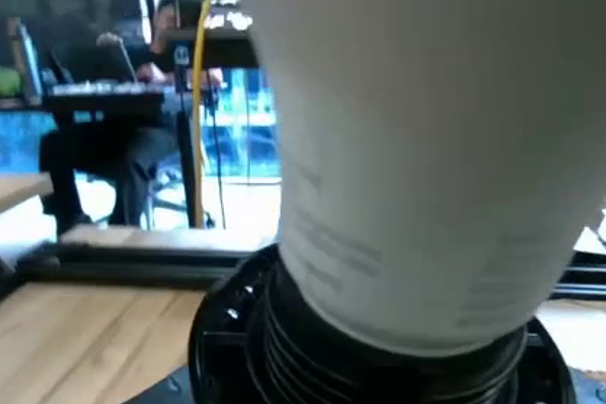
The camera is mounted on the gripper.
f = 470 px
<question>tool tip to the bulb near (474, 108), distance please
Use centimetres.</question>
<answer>Approx. 7.2 cm.</answer>
